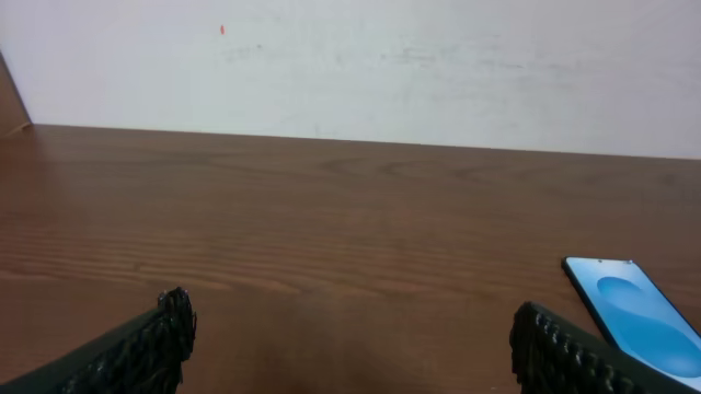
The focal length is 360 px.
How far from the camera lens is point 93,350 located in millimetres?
68

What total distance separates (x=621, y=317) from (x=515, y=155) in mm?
344

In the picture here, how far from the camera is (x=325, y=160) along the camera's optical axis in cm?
55.0

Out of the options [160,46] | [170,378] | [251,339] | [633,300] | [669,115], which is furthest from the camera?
[669,115]

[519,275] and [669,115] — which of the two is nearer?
[519,275]

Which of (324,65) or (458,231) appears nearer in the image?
(458,231)

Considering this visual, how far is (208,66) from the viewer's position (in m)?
0.56

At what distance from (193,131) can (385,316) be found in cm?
48.6

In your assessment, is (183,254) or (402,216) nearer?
(183,254)

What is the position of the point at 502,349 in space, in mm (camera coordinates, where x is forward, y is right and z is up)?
(280, 118, -120)

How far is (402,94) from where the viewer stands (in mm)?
574

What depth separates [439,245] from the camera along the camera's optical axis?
1.270 ft

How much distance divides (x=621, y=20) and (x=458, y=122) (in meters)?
0.27

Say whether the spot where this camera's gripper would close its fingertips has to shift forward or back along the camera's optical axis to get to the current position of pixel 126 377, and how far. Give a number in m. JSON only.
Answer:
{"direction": "back", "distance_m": 0.023}

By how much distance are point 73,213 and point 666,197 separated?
0.77m

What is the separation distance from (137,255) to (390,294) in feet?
0.82

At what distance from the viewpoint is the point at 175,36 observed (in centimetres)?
53.8

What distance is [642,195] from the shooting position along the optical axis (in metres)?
0.50

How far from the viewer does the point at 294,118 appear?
59.9 centimetres

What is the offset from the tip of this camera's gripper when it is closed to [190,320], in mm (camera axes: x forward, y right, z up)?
(5, -45, -1)

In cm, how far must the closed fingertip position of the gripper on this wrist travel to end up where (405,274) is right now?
26.0

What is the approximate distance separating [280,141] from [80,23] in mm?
343

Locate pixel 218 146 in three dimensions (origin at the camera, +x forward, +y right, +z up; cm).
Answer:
(57.5, -21.8, 8.3)

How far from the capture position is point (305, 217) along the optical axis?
1.376 feet

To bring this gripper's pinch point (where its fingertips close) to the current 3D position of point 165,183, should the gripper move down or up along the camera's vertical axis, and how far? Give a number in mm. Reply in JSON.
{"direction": "up", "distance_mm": 53}

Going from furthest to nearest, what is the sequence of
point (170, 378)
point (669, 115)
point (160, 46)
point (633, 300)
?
point (669, 115)
point (160, 46)
point (633, 300)
point (170, 378)

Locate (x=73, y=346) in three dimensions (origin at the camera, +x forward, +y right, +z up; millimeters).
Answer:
(264, -209, -112)
